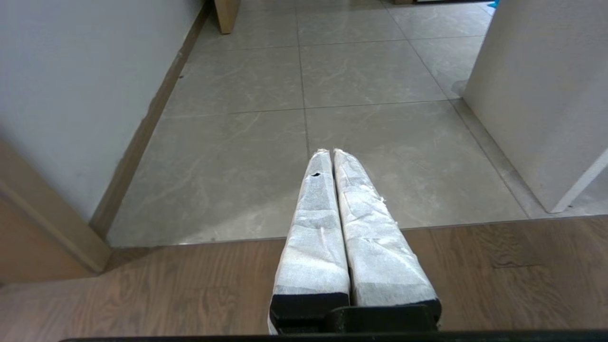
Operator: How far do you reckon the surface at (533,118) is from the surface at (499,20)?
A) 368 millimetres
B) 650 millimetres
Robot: A
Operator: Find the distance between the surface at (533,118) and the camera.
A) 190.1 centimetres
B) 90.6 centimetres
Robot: B
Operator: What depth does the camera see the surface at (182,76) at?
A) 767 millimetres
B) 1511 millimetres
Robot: B
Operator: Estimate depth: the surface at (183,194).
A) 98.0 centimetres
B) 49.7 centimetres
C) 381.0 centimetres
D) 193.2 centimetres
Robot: A
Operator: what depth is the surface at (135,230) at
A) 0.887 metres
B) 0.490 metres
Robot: A
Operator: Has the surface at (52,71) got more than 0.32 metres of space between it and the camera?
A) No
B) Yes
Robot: B
